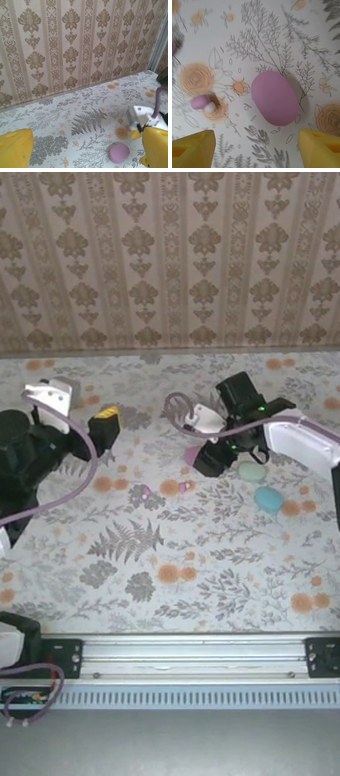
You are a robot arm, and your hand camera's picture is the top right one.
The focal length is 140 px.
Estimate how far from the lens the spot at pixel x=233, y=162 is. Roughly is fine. 15 cm
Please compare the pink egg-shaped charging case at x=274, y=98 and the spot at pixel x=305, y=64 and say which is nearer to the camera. The pink egg-shaped charging case at x=274, y=98
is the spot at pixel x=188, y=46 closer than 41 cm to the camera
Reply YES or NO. YES
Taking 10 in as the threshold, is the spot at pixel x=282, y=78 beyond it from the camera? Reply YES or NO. NO
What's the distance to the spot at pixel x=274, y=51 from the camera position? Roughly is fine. 17 cm
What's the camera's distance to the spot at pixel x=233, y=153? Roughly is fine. 16 cm
